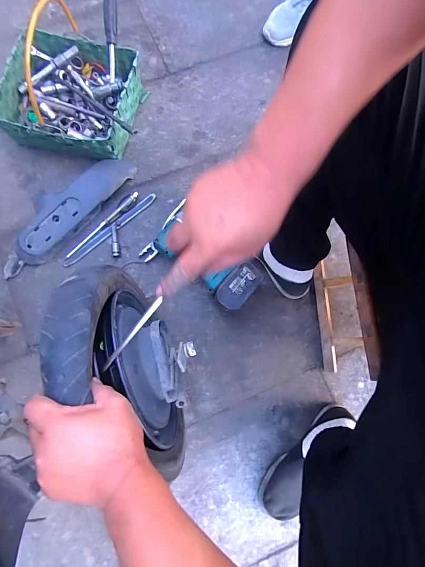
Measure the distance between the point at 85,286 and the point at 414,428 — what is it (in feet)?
1.42

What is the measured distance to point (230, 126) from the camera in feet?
2.77

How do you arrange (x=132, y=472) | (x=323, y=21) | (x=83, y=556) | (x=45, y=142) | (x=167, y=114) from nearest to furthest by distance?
(x=323, y=21) < (x=132, y=472) < (x=83, y=556) < (x=45, y=142) < (x=167, y=114)

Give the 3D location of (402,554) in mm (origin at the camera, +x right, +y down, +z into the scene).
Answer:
(163, 233, 251)

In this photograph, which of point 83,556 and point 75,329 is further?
point 83,556

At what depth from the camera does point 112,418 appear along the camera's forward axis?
291 mm

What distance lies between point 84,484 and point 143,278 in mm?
501

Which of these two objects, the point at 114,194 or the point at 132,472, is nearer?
the point at 132,472

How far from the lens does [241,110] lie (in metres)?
0.87

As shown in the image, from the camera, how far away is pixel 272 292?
736 millimetres

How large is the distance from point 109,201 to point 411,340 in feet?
2.32

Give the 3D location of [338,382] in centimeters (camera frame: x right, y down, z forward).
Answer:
(29.6, 23.3, 69.2)

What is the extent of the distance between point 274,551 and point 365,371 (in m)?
0.43

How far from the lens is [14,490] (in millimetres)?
328

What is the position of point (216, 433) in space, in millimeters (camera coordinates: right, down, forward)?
(8, 340, 651)

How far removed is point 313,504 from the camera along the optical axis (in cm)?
30.4

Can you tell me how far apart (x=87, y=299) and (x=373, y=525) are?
0.39m

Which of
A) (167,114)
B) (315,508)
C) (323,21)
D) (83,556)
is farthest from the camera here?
(167,114)

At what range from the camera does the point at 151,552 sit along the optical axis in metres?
0.21

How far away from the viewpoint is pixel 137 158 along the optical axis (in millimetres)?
810

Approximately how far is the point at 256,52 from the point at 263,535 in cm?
128.8

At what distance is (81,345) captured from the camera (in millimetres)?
335
